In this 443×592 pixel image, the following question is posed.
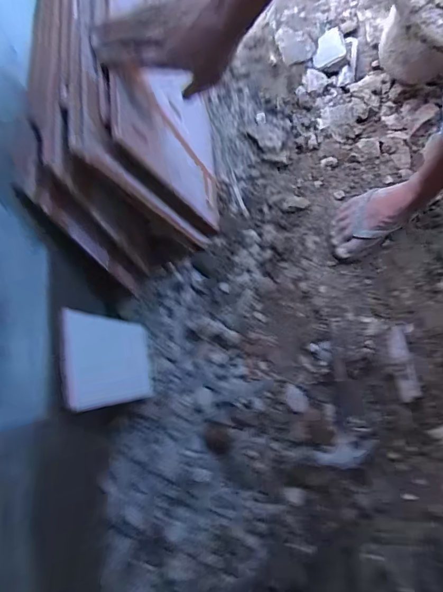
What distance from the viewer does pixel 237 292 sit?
812 mm

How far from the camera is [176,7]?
466 millimetres

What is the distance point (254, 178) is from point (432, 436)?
0.66 meters

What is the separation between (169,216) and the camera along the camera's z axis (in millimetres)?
667

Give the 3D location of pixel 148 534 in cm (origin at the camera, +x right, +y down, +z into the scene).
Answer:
(-13.6, 44.4, 72.3)

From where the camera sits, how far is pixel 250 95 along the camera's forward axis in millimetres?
914

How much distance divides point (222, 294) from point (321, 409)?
0.999ft

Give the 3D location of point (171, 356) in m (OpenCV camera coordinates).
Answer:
(-0.102, 0.124, 0.791)

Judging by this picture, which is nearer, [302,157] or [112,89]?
[112,89]

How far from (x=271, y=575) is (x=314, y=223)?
68.9cm

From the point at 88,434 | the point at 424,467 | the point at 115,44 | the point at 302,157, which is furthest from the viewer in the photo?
the point at 302,157

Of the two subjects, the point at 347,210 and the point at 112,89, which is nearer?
the point at 112,89

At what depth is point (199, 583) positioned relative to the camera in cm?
71.9

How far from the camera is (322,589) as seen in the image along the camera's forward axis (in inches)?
27.21

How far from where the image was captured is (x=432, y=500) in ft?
2.51

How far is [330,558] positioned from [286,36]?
1133mm

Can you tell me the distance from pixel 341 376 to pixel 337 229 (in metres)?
0.30

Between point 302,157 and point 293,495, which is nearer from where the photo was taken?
point 293,495

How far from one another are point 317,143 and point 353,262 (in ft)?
1.00

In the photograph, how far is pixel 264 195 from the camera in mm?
859

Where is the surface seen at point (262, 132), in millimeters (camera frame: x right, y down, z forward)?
(97, -381, 899)

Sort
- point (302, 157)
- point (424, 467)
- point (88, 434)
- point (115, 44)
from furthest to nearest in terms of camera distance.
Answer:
point (302, 157) > point (424, 467) > point (88, 434) > point (115, 44)

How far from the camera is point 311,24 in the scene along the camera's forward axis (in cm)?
96.9
